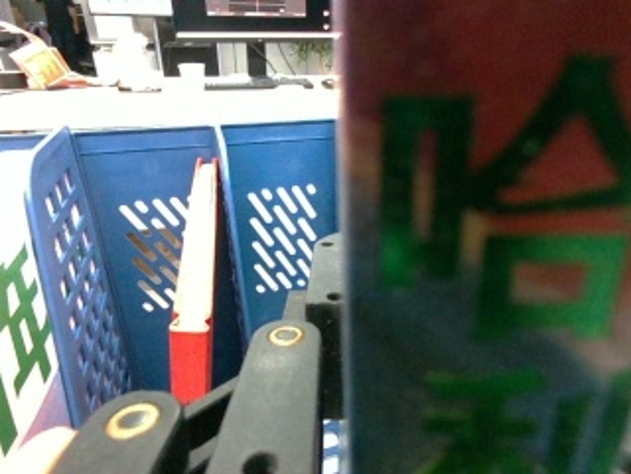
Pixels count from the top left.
The offset in depth of the point at <200, 24> relative to the thin red-spined book seen at <194, 297> is 145.2 cm.
Straight-line distance, the point at <148, 20> to the thin red-spined book seen at <194, 297>: 454.4 cm.
Of the point at <148, 20> and the point at <217, 36>, the camera is farther from the point at <148, 20>.
